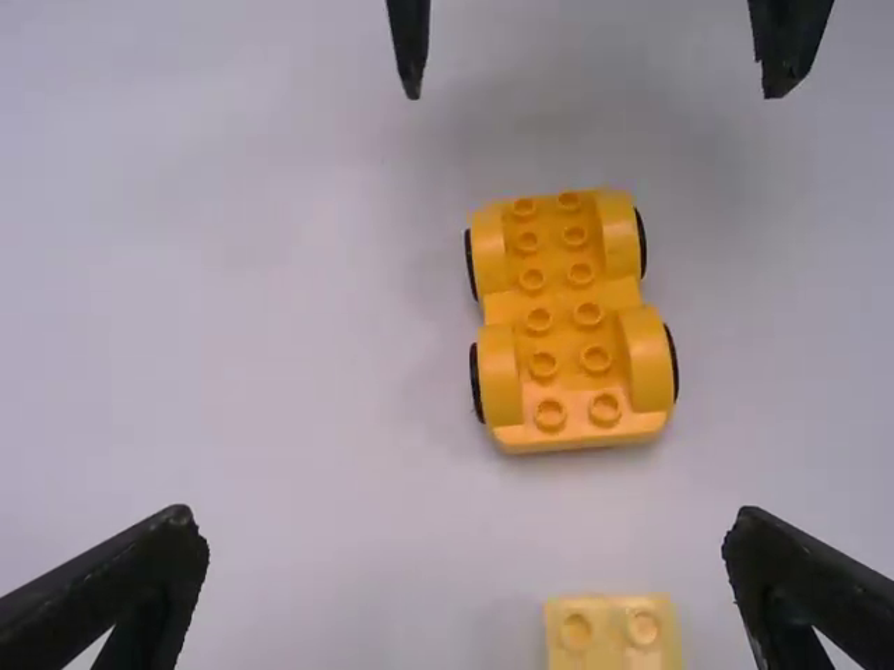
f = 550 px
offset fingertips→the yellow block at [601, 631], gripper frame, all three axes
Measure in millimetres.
right: 34 mm, then down: 49 mm, then forward: 17 mm
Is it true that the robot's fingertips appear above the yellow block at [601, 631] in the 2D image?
yes
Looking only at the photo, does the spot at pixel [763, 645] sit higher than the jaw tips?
no
